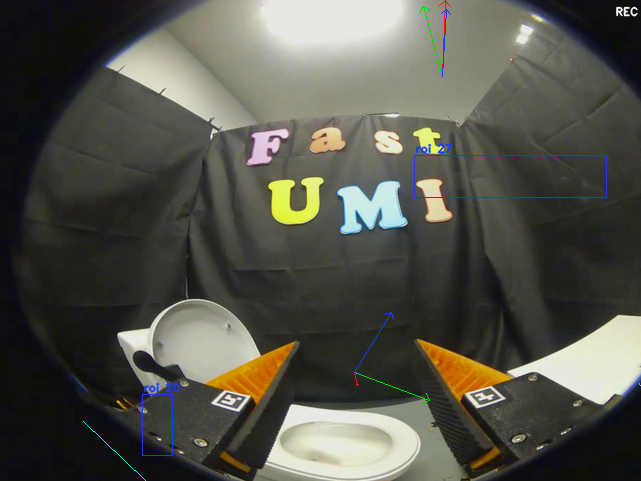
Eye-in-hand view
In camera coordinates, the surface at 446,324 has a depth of 101.5cm.
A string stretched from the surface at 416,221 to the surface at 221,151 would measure 140.9cm.
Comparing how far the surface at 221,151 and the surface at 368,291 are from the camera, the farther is the surface at 221,151.
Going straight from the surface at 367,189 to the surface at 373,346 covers 100.7cm.
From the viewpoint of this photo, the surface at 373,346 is 101.8cm away.
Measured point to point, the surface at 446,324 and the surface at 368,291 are 48.6cm apart.
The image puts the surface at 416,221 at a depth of 120.7cm.
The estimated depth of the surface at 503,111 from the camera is 77.4cm.
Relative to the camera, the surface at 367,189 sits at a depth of 132.3cm.
